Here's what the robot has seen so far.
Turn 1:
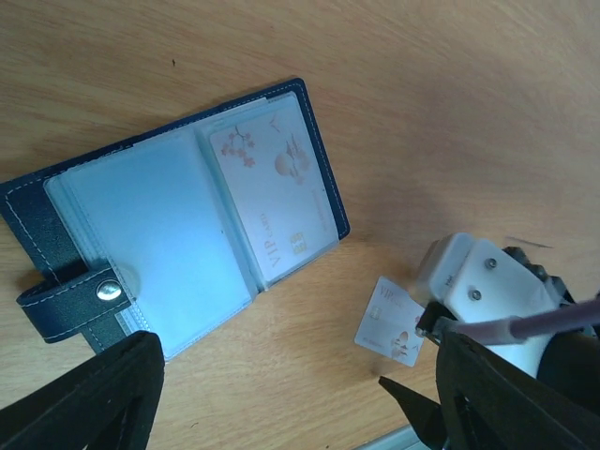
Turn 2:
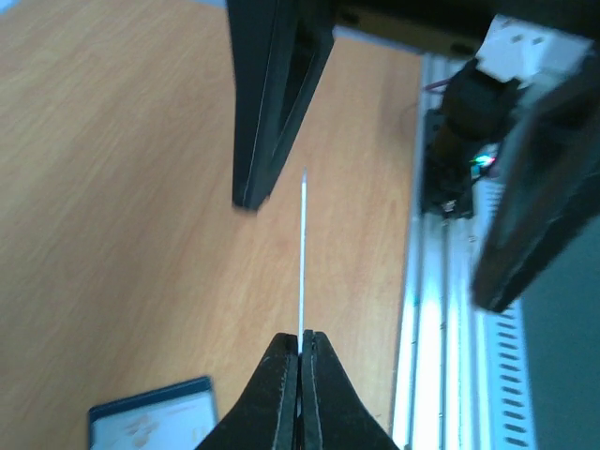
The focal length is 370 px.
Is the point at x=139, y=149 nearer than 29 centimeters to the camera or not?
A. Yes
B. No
B
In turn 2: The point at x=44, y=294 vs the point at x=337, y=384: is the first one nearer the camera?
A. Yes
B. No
B
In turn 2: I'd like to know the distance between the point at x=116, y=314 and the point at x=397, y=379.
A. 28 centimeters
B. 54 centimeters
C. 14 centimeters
A
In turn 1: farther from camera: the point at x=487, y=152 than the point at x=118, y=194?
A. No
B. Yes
B
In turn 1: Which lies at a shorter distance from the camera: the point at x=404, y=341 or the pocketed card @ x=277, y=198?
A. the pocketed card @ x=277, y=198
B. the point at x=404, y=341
A
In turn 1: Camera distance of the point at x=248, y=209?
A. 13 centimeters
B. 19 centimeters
B
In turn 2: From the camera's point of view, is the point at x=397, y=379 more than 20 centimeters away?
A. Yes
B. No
A
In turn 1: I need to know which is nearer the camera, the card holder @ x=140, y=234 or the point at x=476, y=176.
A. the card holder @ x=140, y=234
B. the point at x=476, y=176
A
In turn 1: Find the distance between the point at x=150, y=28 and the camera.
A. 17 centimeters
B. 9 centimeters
A
